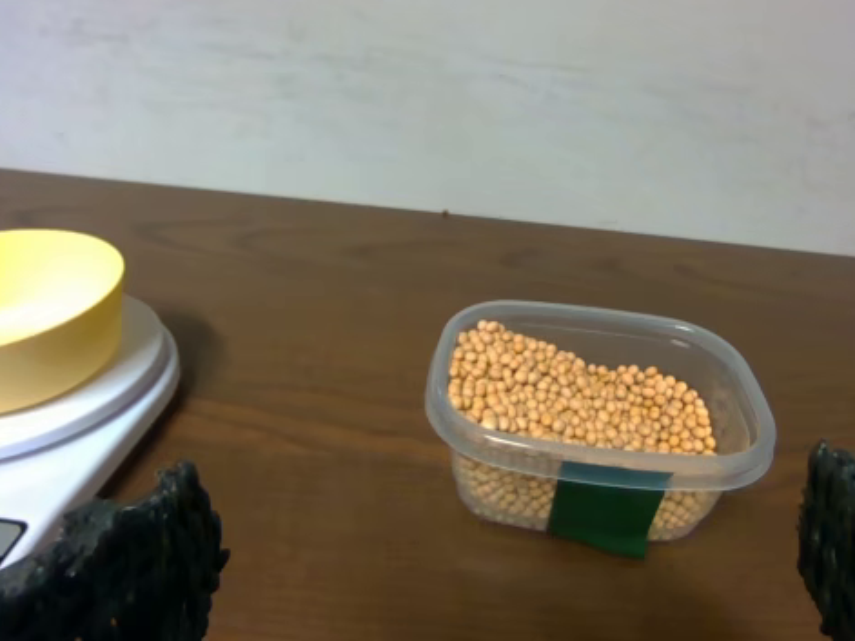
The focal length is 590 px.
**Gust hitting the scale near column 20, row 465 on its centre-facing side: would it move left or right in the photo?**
Left.

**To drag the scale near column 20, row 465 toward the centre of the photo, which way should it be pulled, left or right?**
Right.

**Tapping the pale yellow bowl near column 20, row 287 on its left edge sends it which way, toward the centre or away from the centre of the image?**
Toward the centre.

